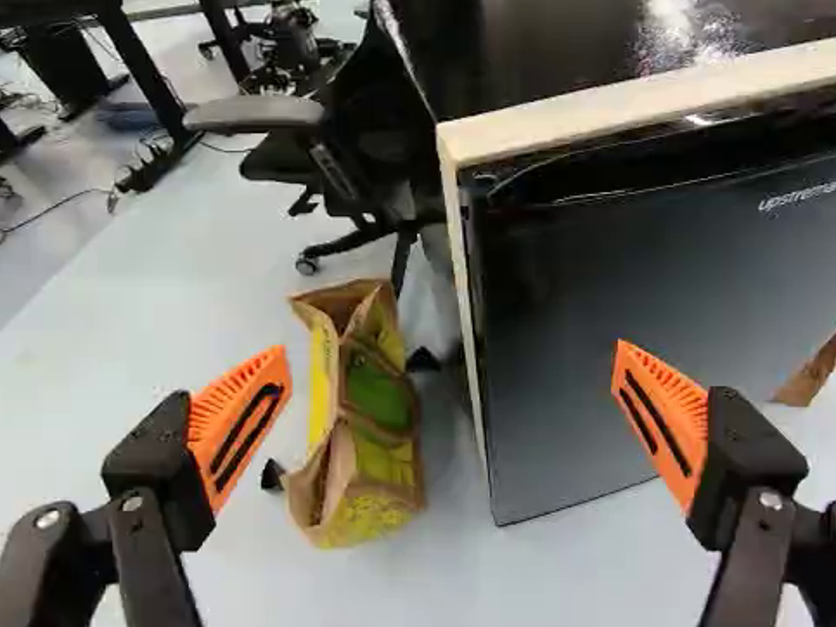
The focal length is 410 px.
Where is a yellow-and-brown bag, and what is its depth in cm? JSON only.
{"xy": [371, 423], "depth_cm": 75.2}
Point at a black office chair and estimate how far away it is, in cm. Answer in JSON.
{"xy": [371, 135], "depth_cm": 73.6}
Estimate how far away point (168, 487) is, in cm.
10.8
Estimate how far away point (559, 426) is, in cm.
47.9
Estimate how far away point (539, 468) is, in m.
0.571
